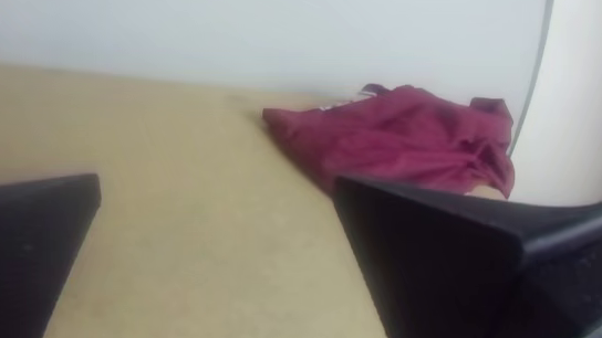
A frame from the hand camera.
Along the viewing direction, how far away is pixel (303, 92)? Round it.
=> 0.69 m
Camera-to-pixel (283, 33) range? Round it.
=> 0.63 m
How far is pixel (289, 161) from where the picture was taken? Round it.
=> 0.40 m
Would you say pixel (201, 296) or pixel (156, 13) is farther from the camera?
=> Pixel (156, 13)
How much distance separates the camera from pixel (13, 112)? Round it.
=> 0.38 m
